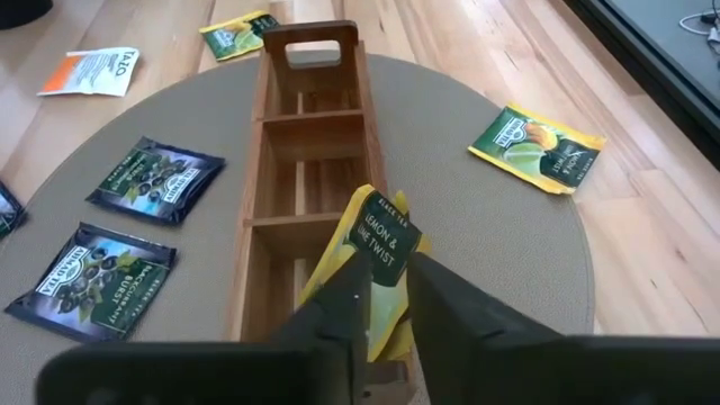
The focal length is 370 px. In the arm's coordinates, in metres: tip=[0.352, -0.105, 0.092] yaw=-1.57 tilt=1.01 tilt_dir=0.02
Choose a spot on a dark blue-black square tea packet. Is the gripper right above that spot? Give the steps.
Dark blue-black square tea packet: at (153, 187)
Spot straight below the gripper: (390, 311)
Gap right in the image ≈ -0.159 m
Gap up in the image ≈ 0.112 m
Image right, in the arm's axes = (cos(yaw), sin(yaw)) = (cos(-1.57), sin(-1.57)) = (0.001, -1.000)
Image up, in the arm's axes = (-sin(yaw), cos(yaw)) = (1.000, 0.001)
Move = gap right × image right + gap up × image up = -0.159 × (0.001, -1.000) + 0.112 × (1.000, 0.001) = (0.112, 0.159) m
New position = tip + move = (0.352, -0.105) + (0.112, 0.159) = (0.464, 0.054) m
Distance to move = √(0.112² + 0.159²) = 0.194 m
Lined up (within 0.02 m)? 0.194 ≥ 0.02, so no
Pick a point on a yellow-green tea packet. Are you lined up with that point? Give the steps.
Yellow-green tea packet: at (536, 147)
Spot straight below the gripper: (390, 311)
Gap right in the image ≈ 0.114 m
Gap up in the image ≈ 0.141 m
Image right, in the arm's axes = (cos(yaw), sin(yaw)) = (cos(-1.57), sin(-1.57)) = (0.001, -1.000)
Image up, in the arm's axes = (-sin(yaw), cos(yaw)) = (1.000, 0.001)
Move = gap right × image right + gap up × image up = 0.114 × (0.001, -1.000) + 0.141 × (1.000, 0.001) = (0.141, -0.114) m
New position = tip + move = (0.352, -0.105) + (0.141, -0.114) = (0.493, -0.219) m
Distance to move = √(0.141² + (-0.114)²) = 0.181 m
Lined up (within 0.02 m)? 0.181 ≥ 0.02, so no
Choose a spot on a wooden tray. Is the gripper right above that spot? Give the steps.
Wooden tray: at (316, 156)
Spot straight below the gripper: (390, 311)
Gap right in the image ≈ -0.044 m
Gap up in the image ≈ 0.131 m
Image right, in the arm's axes = (cos(yaw), sin(yaw)) = (cos(-1.57), sin(-1.57)) = (0.001, -1.000)
Image up, in the arm's axes = (-sin(yaw), cos(yaw)) = (1.000, 0.001)
Move = gap right × image right + gap up × image up = -0.044 × (0.001, -1.000) + 0.131 × (1.000, 0.001) = (0.131, 0.044) m
New position = tip + move = (0.352, -0.105) + (0.131, 0.044) = (0.483, -0.061) m
Distance to move = √(0.131² + 0.044²) = 0.138 m
Lined up (within 0.02 m)? 0.138 ≥ 0.02, so no
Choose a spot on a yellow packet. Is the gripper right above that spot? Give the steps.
Yellow packet: at (233, 37)
Spot straight below the gripper: (390, 311)
Gap right in the image ≈ -0.141 m
Gap up in the image ≈ 0.305 m
Image right, in the arm's axes = (cos(yaw), sin(yaw)) = (cos(-1.57), sin(-1.57)) = (0.001, -1.000)
Image up, in the arm's axes = (-sin(yaw), cos(yaw)) = (1.000, 0.001)
Move = gap right × image right + gap up × image up = -0.141 × (0.001, -1.000) + 0.305 × (1.000, 0.001) = (0.305, 0.141) m
New position = tip + move = (0.352, -0.105) + (0.305, 0.141) = (0.657, 0.036) m
Distance to move = √(0.305² + 0.141²) = 0.336 m
Lined up (within 0.02 m)? 0.336 ≥ 0.02, so no
